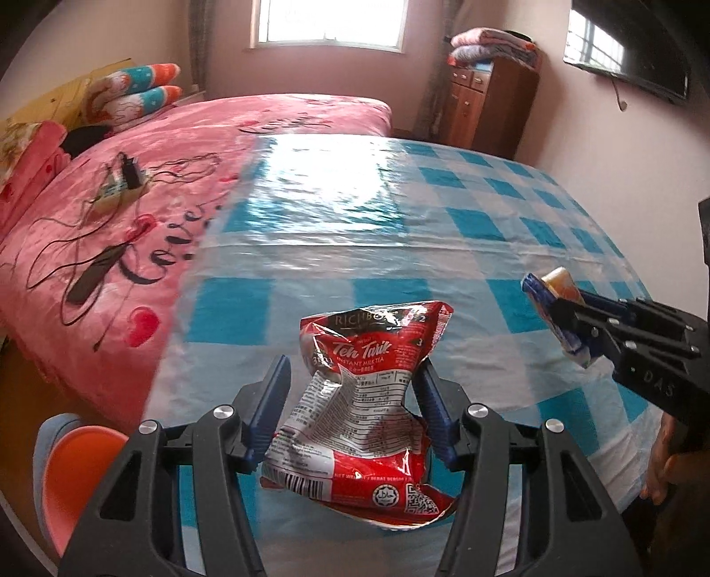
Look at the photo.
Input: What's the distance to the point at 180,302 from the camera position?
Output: Around 6.8 in.
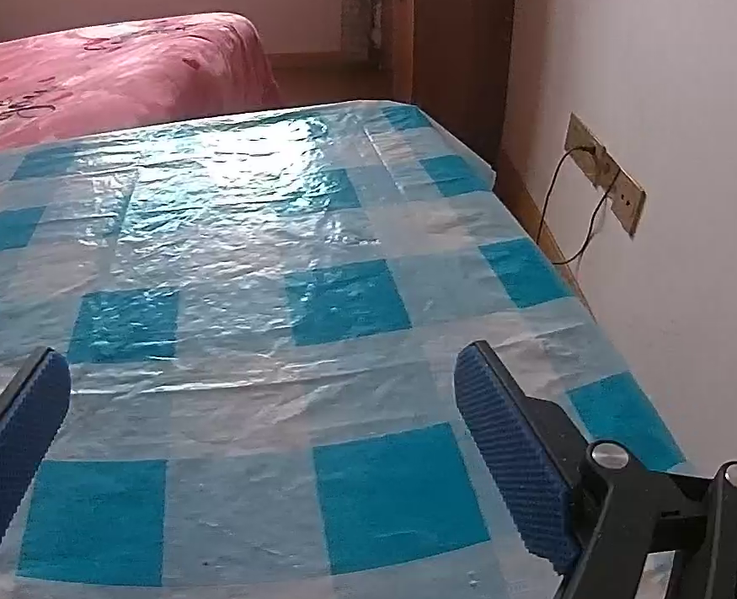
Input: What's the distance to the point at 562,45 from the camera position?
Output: Around 41.9 in.
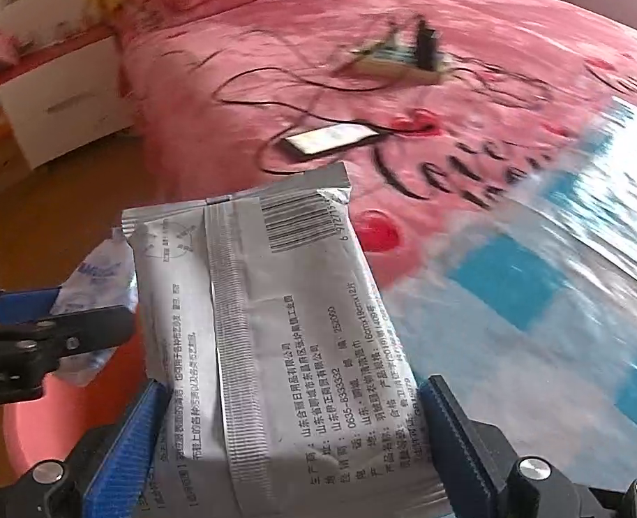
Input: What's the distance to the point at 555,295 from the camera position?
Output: Around 8.4 in.
